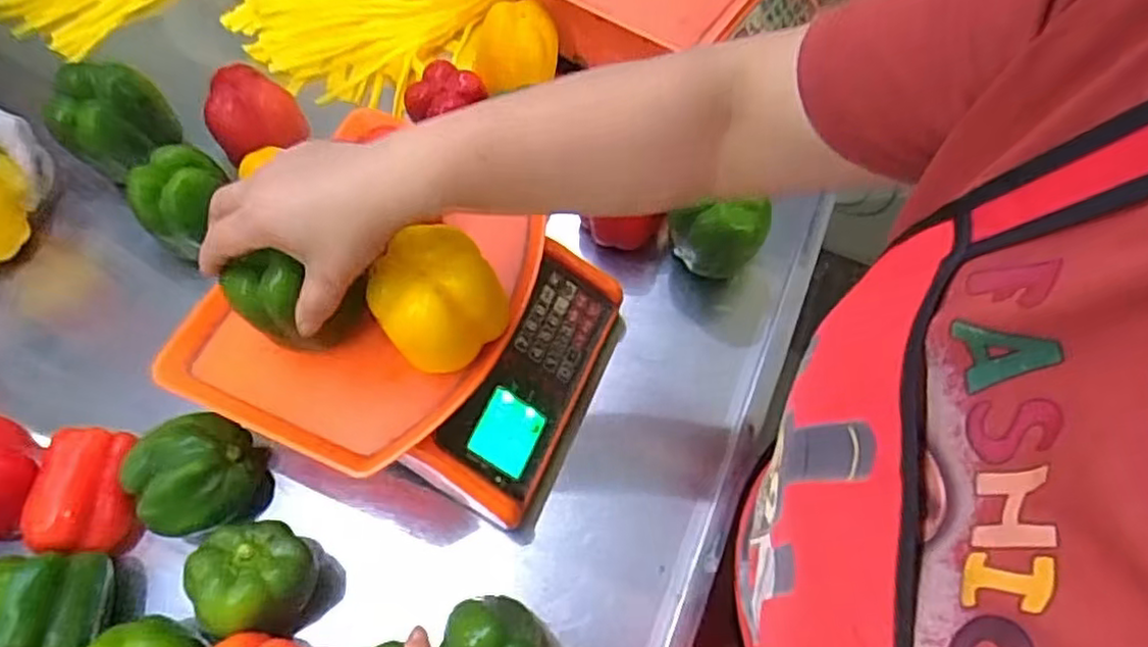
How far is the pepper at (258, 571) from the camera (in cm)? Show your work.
Opposite edges: (182, 578), (318, 578)
Physical size ≈ 9.9 cm
Size in pixels = 318 − 182 = 136 px
Focal length ≈ 690 px
Depth = focal length × physical size / size in pixels = 690 × 9.9 / 136 = 50.2 cm
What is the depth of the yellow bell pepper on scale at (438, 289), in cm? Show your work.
Opposite edges: (393, 237), (479, 353)
Physical size ≈ 9.8 cm
Size in pixels = √((479 − 393)² + (353 − 237)²) = 144 px
Depth = focal length × physical size / size in pixels = 690 × 9.8 / 144 = 47.0 cm
